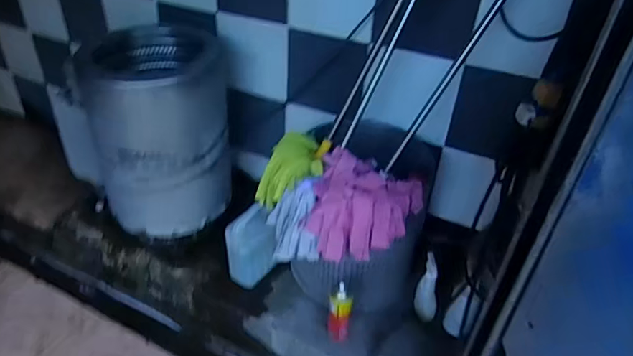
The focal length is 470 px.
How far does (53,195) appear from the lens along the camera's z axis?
2.313 metres

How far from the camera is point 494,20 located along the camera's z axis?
4.169 feet

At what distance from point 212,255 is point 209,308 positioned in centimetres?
19.8

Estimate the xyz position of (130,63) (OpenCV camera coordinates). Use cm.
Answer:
(-68.5, -42.0, 167.8)

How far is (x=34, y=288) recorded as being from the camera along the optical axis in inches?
73.00

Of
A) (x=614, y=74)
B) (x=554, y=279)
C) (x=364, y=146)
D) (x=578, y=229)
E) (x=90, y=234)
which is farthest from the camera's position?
(x=90, y=234)

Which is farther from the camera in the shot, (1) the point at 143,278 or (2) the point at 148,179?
(1) the point at 143,278

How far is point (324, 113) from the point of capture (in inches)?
70.88

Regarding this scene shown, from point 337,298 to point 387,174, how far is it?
41.4 centimetres

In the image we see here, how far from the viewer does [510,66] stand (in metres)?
1.299

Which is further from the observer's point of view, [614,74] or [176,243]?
[176,243]

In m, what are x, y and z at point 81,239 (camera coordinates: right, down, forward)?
(-0.982, 0.256, 1.911)

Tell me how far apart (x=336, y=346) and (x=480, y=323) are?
61.4 centimetres

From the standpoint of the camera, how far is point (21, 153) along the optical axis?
2481 millimetres

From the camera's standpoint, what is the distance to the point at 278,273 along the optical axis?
5.980 ft

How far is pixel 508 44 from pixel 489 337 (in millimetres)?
737

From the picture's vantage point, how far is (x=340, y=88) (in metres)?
1.707

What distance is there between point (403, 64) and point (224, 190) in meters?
0.910

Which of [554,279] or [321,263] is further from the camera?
[321,263]

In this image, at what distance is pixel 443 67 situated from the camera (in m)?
1.388

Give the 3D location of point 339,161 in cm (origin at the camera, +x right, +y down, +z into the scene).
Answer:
(6.1, -4.8, 134.5)

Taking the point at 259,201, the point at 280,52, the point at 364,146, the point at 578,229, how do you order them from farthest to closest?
the point at 280,52, the point at 259,201, the point at 364,146, the point at 578,229

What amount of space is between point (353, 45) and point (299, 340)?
39.63 inches
